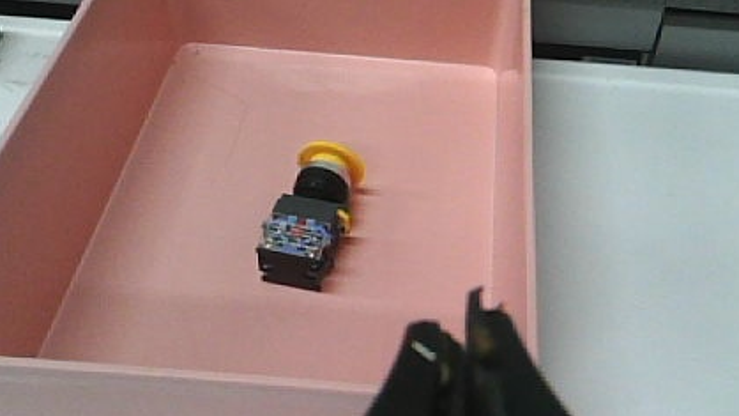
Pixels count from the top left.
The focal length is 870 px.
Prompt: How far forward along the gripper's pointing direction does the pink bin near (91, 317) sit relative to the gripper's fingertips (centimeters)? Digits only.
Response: 28.4

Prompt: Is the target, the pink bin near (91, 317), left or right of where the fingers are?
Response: left

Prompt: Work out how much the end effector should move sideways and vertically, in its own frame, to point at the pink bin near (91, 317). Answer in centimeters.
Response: 18.4 left; 16.4 down

